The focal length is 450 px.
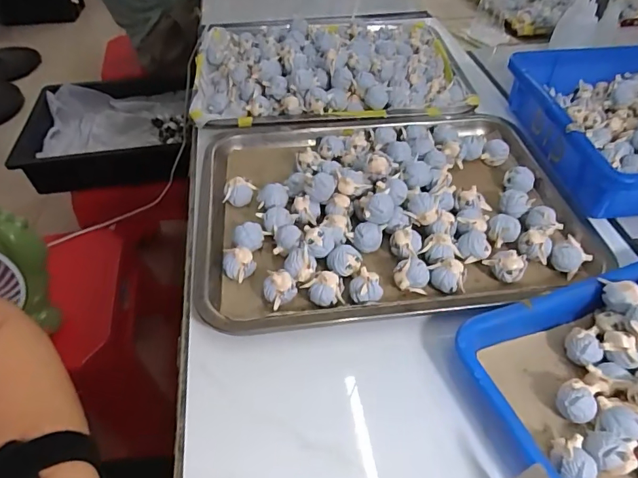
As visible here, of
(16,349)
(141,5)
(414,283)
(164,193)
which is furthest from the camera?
(141,5)

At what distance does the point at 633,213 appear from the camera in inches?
16.09

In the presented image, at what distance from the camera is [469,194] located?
0.40m

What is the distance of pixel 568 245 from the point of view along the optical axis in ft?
1.19

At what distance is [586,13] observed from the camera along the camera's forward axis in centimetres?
56.6

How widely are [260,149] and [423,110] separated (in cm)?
19.3

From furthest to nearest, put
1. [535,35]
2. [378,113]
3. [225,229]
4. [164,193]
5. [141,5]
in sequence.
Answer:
[141,5], [164,193], [535,35], [378,113], [225,229]

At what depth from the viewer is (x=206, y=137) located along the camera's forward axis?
0.52 meters

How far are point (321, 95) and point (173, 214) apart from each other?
1.938ft

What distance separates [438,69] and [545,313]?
1.223 ft

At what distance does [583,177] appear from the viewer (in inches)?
15.77

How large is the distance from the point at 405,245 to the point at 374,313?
0.07m

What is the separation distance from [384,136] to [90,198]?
28.79 inches

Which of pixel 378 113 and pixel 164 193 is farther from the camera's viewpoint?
pixel 164 193

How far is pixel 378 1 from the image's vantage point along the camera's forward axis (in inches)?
39.56

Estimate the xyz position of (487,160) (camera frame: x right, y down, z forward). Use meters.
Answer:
(0.174, -0.082, 0.464)

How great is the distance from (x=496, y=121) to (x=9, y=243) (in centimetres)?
61.3

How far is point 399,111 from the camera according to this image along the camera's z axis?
1.684 ft

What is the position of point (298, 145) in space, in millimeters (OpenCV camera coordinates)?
(-23, -102, 491)

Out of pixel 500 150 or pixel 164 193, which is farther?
pixel 164 193

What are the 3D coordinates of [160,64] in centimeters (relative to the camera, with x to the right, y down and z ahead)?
(-45.3, -50.0, 128.5)

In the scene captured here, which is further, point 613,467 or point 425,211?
point 425,211

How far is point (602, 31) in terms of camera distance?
654mm
